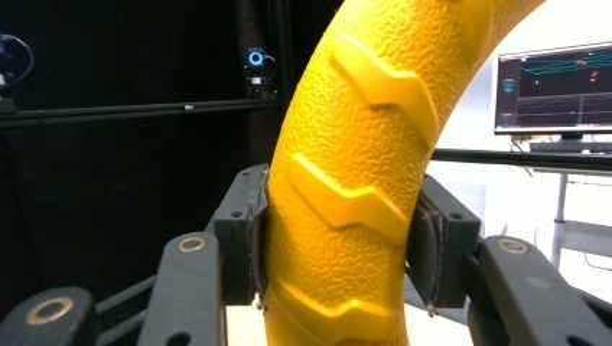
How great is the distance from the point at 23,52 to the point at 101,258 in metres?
0.701

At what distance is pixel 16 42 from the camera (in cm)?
86.5

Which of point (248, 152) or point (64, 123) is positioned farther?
point (248, 152)

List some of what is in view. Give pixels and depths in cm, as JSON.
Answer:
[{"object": "lit monitor", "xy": [553, 87], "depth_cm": 131.1}]

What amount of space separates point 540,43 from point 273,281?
1689 mm

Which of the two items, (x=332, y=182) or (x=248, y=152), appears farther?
(x=248, y=152)

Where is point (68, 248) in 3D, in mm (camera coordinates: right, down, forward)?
(-807, 256, 1061)

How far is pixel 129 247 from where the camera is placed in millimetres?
1188

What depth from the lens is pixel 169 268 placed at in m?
0.064

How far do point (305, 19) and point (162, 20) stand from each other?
0.631 meters

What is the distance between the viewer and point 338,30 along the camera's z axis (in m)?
0.069

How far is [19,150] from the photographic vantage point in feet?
3.079

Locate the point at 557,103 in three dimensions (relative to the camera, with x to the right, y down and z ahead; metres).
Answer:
(1.071, -0.300, 1.314)

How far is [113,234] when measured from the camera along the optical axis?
1.147 m

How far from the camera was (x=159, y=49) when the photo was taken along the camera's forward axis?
1163mm

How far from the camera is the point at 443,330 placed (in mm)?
501

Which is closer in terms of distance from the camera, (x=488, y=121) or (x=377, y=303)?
(x=377, y=303)
